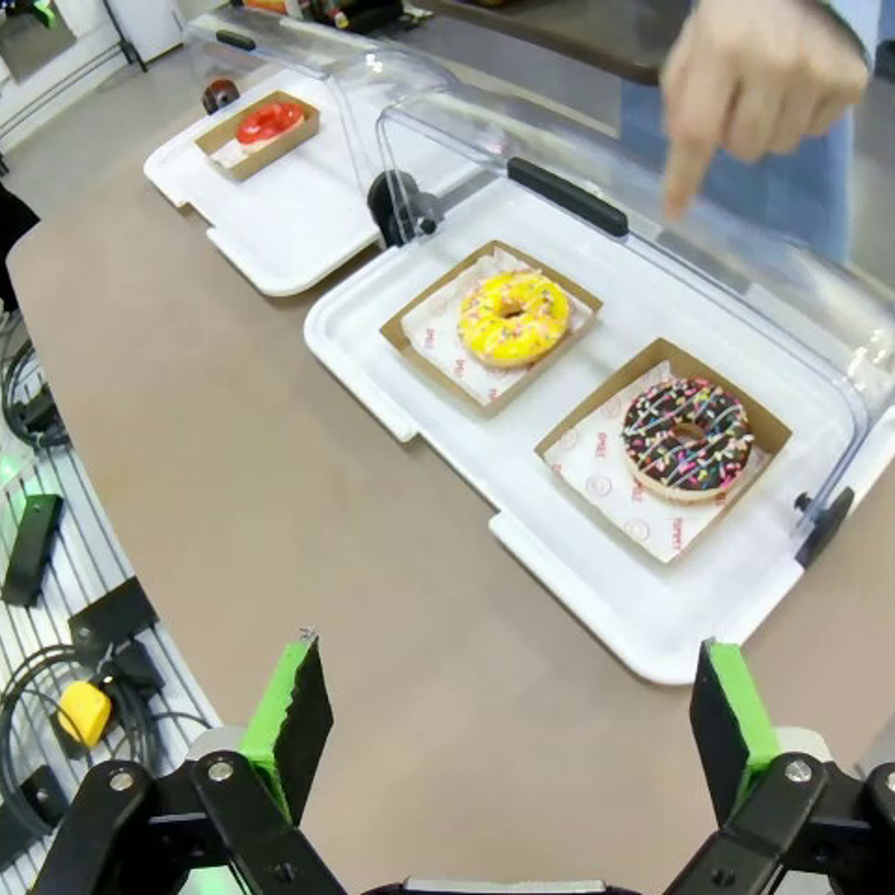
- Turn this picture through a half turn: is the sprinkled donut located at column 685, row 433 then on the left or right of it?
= left
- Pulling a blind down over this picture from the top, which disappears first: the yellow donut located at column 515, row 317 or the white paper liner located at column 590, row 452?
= the yellow donut
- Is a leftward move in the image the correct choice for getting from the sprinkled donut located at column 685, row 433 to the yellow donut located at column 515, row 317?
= yes
